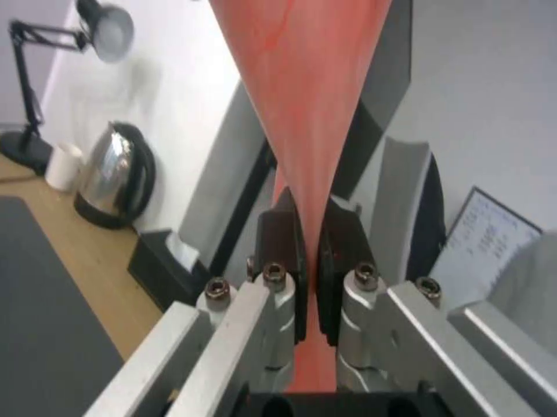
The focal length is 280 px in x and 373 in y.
Depth check: which is nearer the camera, the surface at [73, 350] or the surface at [208, 200]?
The surface at [73, 350] is closer to the camera.
The surface at [458, 139] from the surface at [208, 200], distance?
It's about 2294 millimeters.
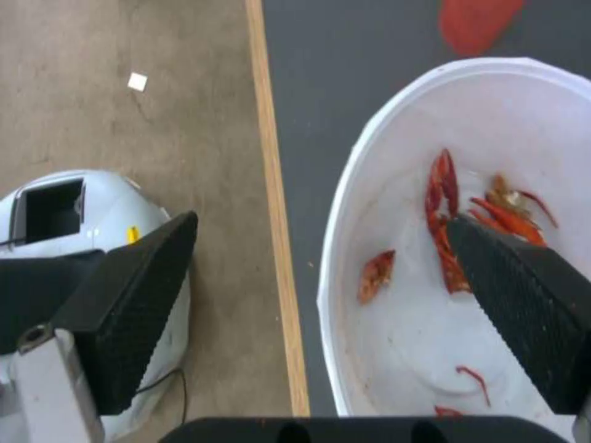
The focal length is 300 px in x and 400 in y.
Depth check: which is nearer the camera, the surface at [530, 63] or the surface at [201, 170]?
The surface at [530, 63] is closer to the camera.
The surface at [66, 188] from the surface at [466, 255], distance?
It's about 1025 millimeters.
